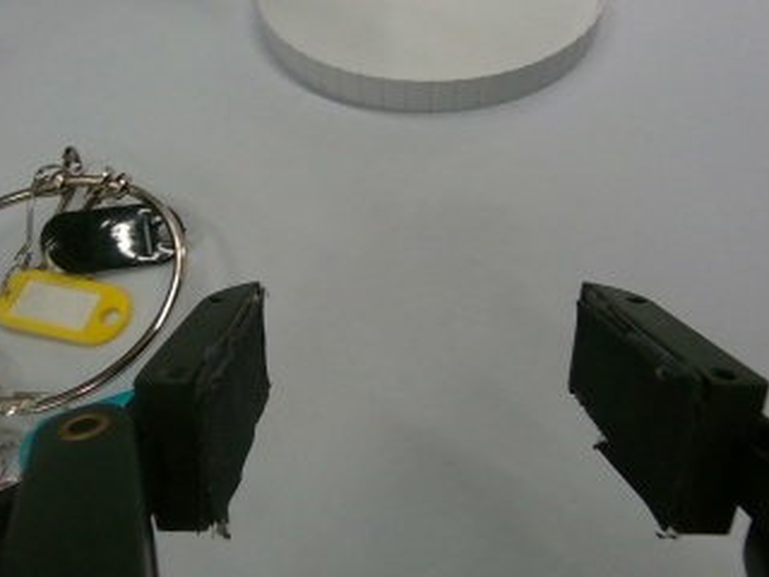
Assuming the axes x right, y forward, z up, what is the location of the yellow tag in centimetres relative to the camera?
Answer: -10.5, 17.8, -0.6
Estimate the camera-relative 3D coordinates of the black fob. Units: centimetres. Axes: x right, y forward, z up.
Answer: -9.7, 18.3, 1.8
